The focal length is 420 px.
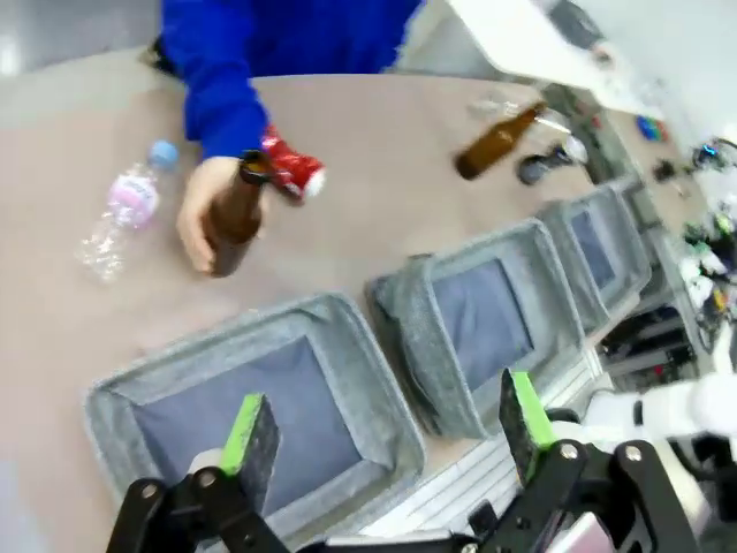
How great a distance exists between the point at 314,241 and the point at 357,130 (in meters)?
0.207

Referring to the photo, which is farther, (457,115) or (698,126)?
(698,126)

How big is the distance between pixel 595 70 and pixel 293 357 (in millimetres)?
1714

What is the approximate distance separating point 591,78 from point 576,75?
0.561ft

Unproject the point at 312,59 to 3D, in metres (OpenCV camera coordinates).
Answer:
(-0.093, -0.368, 0.619)

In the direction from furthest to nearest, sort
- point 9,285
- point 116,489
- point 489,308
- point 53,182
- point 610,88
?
point 610,88, point 489,308, point 53,182, point 9,285, point 116,489

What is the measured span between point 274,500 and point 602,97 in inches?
70.51

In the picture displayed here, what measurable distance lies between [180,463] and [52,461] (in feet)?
0.448

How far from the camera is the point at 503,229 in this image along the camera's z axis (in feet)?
1.751

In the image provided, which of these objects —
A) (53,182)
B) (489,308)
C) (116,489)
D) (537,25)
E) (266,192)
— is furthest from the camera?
(537,25)

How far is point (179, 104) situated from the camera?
47.6 centimetres

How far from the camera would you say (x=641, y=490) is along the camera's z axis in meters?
0.071

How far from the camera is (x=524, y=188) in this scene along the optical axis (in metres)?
0.767

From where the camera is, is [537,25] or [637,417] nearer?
[637,417]

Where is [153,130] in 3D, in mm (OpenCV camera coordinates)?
(-267, -189, 449)

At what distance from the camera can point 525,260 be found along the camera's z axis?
2.096 ft

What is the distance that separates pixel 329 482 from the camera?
1.377 feet

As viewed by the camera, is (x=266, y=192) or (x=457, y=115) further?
(x=457, y=115)

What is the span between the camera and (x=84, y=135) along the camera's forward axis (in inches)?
15.80

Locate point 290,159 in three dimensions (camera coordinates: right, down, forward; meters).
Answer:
(-0.094, -0.148, 0.484)

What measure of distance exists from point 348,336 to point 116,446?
0.267 metres

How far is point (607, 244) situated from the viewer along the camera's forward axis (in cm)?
83.1

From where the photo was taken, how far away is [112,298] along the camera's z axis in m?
0.376
